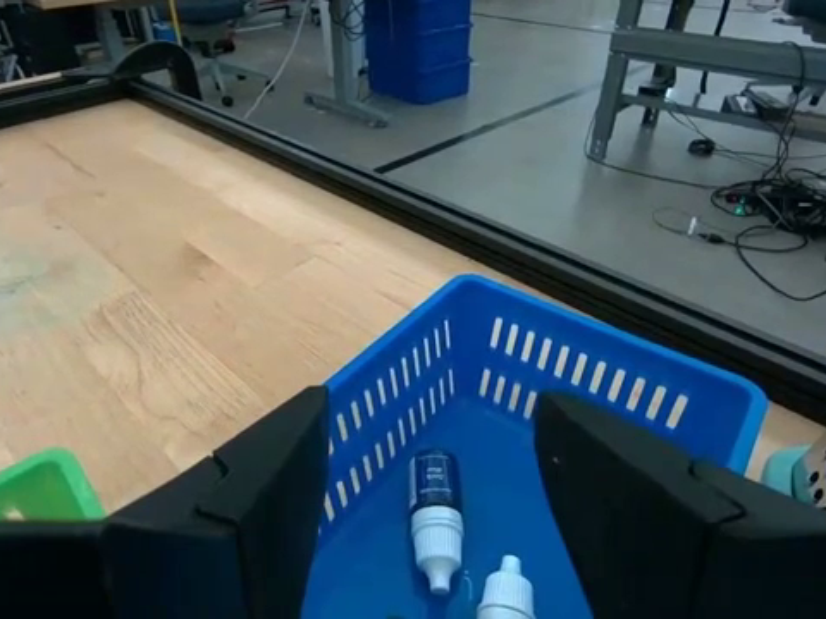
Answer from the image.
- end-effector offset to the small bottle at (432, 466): right by 9 mm / down by 65 mm / forward by 70 mm
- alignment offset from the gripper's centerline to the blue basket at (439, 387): right by 15 mm / down by 55 mm
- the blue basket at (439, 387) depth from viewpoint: 232 mm
